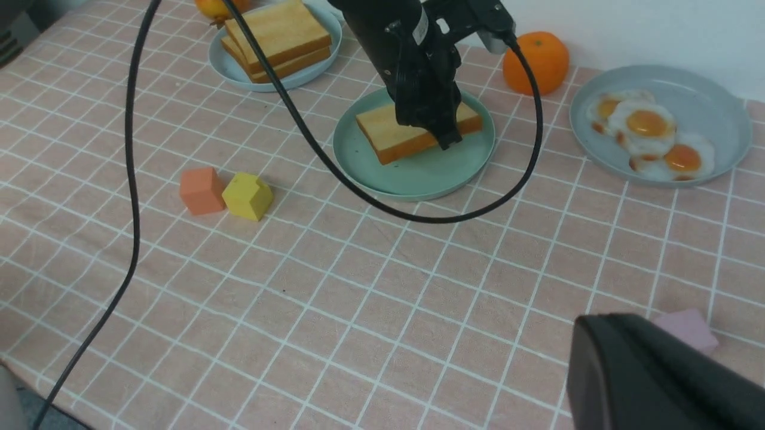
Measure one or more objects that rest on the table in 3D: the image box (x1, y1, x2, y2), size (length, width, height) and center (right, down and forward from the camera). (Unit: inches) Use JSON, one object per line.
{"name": "yellow block", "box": [222, 173, 273, 221], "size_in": [1.4, 1.4, 1.6], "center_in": [-5.6, -0.6, 23.1]}
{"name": "orange cube", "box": [179, 167, 226, 216], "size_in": [1.7, 1.2, 1.7], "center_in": [-7.5, -0.9, 23.5]}

